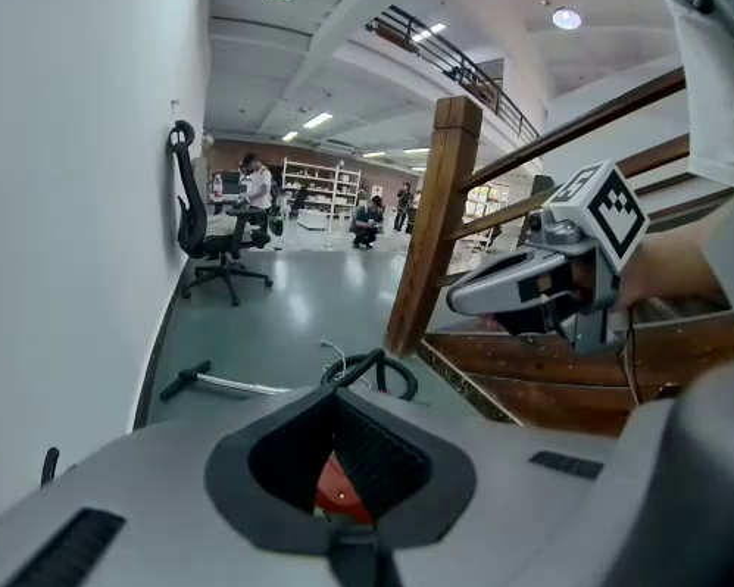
The photo places pixel <214, 89> at a depth of 243 centimetres.
Along the camera's viewing axis, pixel <139, 197> is 58 centimetres out.
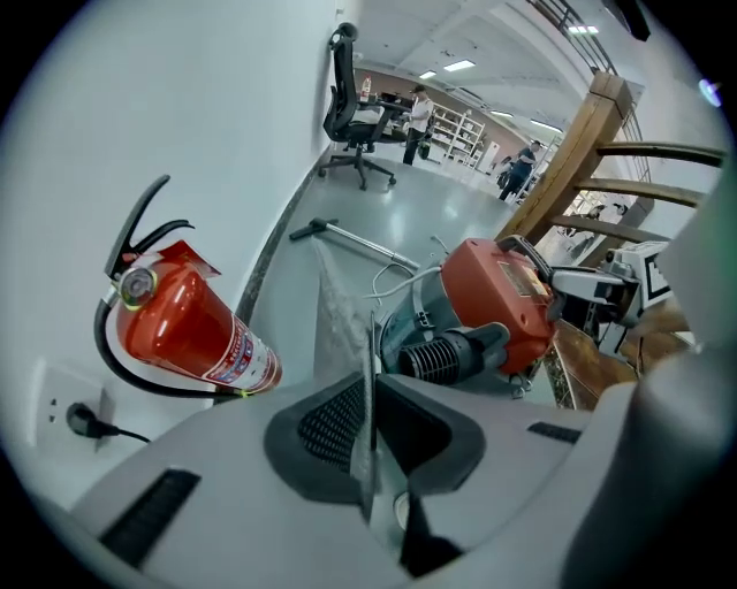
The photo places pixel <290, 245> at a depth of 72 centimetres.
Along the camera's viewing axis, pixel <215, 266> is 33 centimetres out.
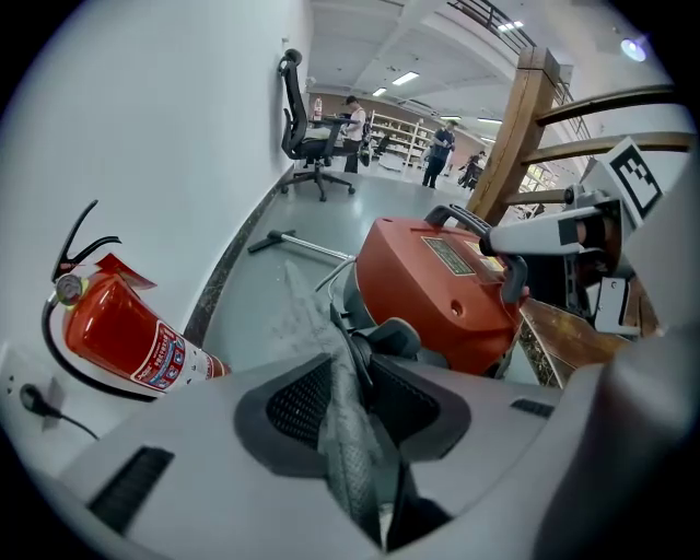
The photo places pixel <315, 208> at a depth of 117 centimetres.
Along the camera's viewing axis, pixel <337, 246> is 87 centimetres out.
